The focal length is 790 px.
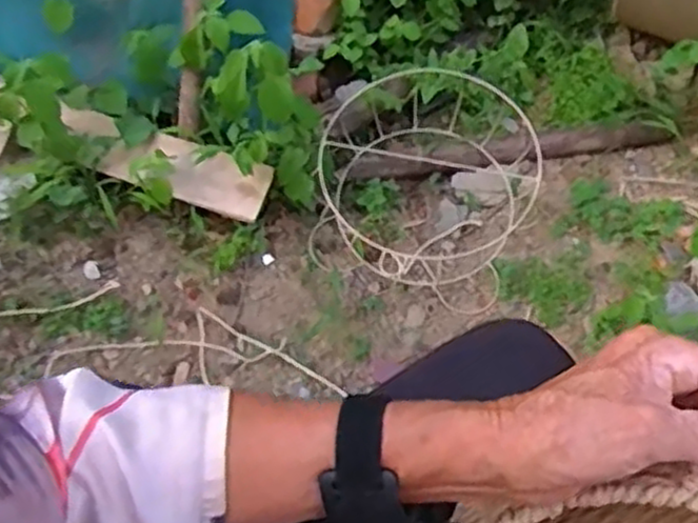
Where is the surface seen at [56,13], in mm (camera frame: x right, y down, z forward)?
(-440, -374, 1196)

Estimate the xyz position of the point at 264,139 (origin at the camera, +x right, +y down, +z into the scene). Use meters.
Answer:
(-0.107, -0.155, 1.005)

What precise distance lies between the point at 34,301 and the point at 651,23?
99.0 cm

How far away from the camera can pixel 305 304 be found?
1.074 metres

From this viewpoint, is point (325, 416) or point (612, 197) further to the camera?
point (612, 197)

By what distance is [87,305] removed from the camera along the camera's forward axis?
1068mm

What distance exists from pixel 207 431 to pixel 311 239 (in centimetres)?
78.4

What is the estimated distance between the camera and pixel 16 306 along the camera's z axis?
107.9 centimetres

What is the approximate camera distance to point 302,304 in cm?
107.3

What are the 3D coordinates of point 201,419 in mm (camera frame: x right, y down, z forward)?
(-66, 71, 355)

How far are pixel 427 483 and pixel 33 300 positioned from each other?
87.5 cm

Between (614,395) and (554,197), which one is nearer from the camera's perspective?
(614,395)

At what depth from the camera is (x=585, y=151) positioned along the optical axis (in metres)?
1.199

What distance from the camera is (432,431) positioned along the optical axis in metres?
0.338

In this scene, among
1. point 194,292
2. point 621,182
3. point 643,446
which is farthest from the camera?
point 621,182

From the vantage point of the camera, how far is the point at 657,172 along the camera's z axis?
1195 millimetres

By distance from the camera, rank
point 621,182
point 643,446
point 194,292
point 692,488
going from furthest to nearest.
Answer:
point 621,182, point 194,292, point 692,488, point 643,446

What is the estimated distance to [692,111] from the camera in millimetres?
1260

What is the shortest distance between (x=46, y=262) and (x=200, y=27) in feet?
1.306

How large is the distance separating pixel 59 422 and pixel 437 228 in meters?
0.830

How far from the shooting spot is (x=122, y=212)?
115.1 centimetres

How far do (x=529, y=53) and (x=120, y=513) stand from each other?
1.103 meters

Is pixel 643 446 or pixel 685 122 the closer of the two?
pixel 643 446
